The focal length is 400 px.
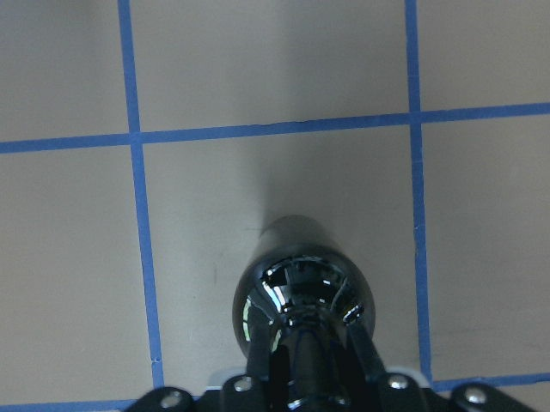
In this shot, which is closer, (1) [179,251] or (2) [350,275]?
(2) [350,275]

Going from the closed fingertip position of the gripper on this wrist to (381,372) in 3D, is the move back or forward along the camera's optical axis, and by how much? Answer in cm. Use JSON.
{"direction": "back", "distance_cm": 3.9}

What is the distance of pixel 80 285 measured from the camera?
0.355 meters

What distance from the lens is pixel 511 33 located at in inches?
13.09

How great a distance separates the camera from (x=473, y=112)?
339 mm

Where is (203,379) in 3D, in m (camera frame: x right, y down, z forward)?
(-0.069, 0.159, 0.361)

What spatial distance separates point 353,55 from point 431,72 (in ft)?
0.223

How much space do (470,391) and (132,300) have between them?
31.1 cm

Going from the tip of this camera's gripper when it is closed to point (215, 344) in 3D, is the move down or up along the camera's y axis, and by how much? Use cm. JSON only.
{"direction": "down", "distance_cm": 6.7}

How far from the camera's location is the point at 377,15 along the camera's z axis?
33.3cm

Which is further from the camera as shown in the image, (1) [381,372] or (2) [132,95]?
(2) [132,95]

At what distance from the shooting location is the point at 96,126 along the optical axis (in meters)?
0.343

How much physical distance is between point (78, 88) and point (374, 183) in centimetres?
26.7

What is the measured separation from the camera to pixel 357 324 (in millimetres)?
158

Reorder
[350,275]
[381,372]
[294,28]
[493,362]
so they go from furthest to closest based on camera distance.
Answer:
[493,362], [294,28], [350,275], [381,372]

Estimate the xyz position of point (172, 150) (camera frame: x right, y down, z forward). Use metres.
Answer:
(-0.092, -0.047, 0.344)

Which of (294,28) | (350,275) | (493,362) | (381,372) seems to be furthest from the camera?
(493,362)

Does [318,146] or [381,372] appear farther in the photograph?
[318,146]

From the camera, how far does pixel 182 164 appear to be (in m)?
0.345

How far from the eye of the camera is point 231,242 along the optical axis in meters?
0.350

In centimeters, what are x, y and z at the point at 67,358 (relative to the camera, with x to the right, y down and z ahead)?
(-19.3, 14.0, 36.1)

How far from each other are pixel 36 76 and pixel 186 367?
0.288m

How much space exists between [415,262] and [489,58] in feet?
0.604

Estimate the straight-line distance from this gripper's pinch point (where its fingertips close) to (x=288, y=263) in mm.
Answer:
43

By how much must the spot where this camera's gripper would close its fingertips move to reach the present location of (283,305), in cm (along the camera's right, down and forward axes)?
(-1.0, -1.4, 1.6)

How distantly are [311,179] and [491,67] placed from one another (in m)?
0.179

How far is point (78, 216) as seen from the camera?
350mm
